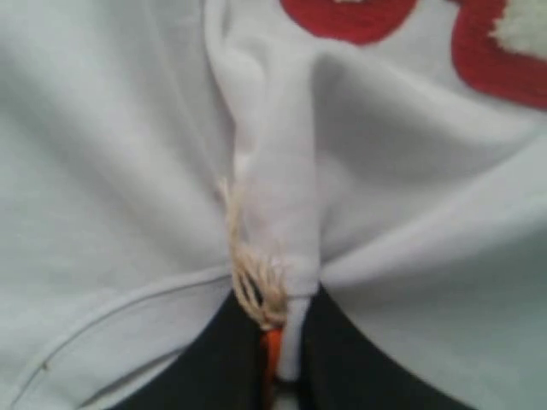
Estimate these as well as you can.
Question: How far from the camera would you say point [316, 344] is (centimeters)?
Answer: Around 7.7 cm.

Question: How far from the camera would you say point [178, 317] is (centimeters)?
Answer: Around 11.9 cm.

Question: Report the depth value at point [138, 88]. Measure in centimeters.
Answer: Around 11.7 cm.

